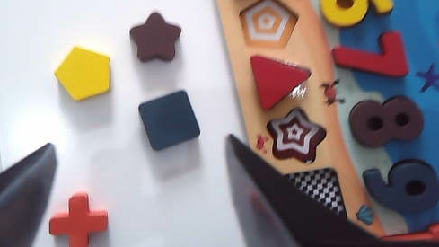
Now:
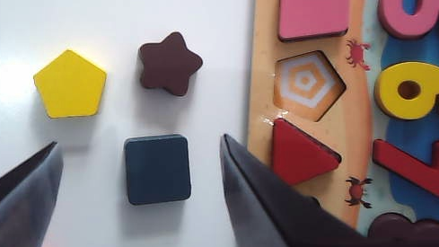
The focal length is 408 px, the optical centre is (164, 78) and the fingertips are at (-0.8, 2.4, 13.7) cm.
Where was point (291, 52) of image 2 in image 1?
[248, 2]
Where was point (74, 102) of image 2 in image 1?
[90, 85]
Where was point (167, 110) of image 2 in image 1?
[165, 73]
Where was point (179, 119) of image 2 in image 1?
[176, 77]
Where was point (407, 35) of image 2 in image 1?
out of view
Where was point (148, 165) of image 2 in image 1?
[160, 119]
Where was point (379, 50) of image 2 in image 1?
out of view
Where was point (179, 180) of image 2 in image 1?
[187, 123]
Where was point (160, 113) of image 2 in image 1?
[160, 76]
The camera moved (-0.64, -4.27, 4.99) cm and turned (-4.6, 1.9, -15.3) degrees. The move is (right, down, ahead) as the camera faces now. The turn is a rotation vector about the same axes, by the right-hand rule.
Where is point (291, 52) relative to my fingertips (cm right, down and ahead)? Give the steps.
Same point in image 1: (248, 2)
Lens distortion: small
Without the rotation = (248, 2) rotated by (4.6, -1.9, 15.3) degrees = (257, -8)
Parallax in y = -8 - 52 = -60 px
Pixels from centre = -8 - 78 = -86 px
Depth = (focal length * move down - pixels from centre * move ahead) / parallax = (408 * (-4.27) - (-86) * 4.99) / (-60) = (-1742.16 - (-429.14)) / (-60) = -1313.02 / (-60) = 21.9 cm
Right of the camera = (x - centre x) * depth / focal length = (291 - 164) * 21.9 / 408 = 6.8 cm
Down from the camera = (y - centre y) * depth / focal length = (52 - 78) * 21.9 / 408 = -1.4 cm
From the fingertips = (right, down, depth) - fingertips = (6.8, -1.4, 21.9) - (-0.8, 2.4, 13.7) = (7.6, -3.8, 8.2) cm
If I closed now, would that point be between the fingertips? no
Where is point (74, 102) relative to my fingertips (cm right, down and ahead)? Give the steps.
Same point in image 1: (90, 85)
Lens distortion: small
Without the rotation = (90, 85) rotated by (4.6, -1.9, 15.3) degrees = (81, 31)
Parallax in y = 31 - 102 = -71 px
Pixels from centre = 31 - 78 = -47 px
Depth = (focal length * move down - pixels from centre * move ahead) / parallax = (408 * (-4.27) - (-47) * 4.99) / (-71) = (-1742.16 - (-234.53)) / (-71) = -1507.63 / (-71) = 21.2 cm
Right of the camera = (x - centre x) * depth / focal length = (74 - 164) * 21.2 / 408 = -4.7 cm
Down from the camera = (y - centre y) * depth / focal length = (102 - 78) * 21.2 / 408 = 1.2 cm
From the fingertips = (right, down, depth) - fingertips = (-4.7, 1.2, 21.2) - (-0.8, 2.4, 13.7) = (-3.9, -1.2, 7.5) cm
If I closed now, would that point be between the fingertips? no
